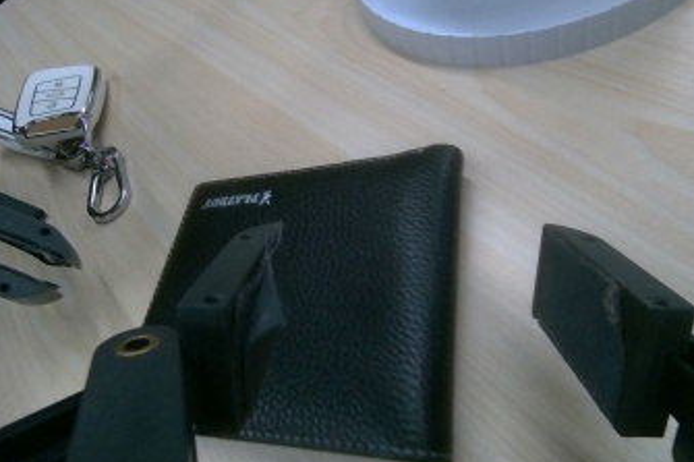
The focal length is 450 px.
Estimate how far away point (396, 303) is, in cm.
13.1
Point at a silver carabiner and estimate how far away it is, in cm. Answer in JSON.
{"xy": [106, 160], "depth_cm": 23.3}
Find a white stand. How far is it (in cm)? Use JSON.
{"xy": [463, 21], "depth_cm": 18.6}
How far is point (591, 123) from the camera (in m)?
0.16
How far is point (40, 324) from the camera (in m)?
0.20
